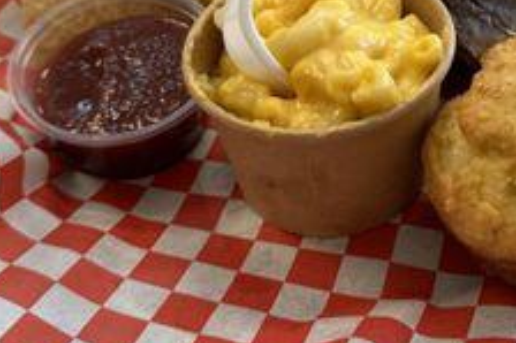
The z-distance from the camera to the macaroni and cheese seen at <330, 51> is 35.3 centimeters.
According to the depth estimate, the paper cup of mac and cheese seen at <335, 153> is 35.2 centimeters from the camera.
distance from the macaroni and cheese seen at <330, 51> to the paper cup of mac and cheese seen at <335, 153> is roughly 2.8 centimeters
